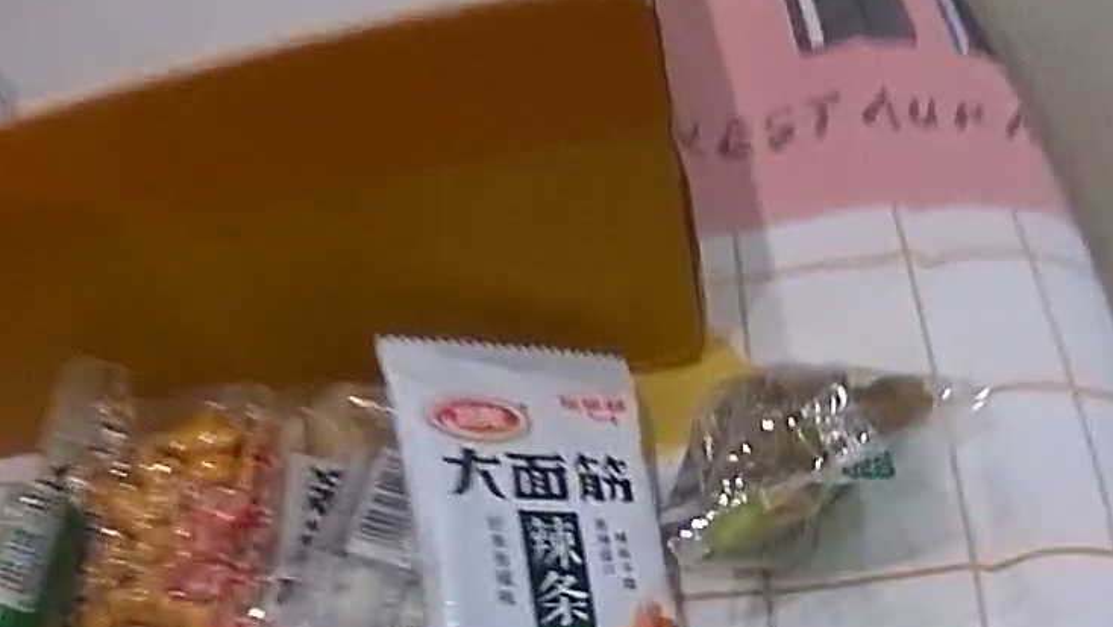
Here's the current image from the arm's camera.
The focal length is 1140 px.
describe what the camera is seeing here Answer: A row of packaged snacks, including a white packet with Chinese text, lies on a grid-patterned surface next to a large brownish-yellow panel.
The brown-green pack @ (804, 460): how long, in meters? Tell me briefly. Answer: The true length of the brown-green pack @ (804, 460), not its pixel size, is 0.061 meters.
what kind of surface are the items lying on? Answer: They're on a white printed cloth or sheet with a grid of thin lines and a pink section with lettering.
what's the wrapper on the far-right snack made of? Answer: clear shiny plastic
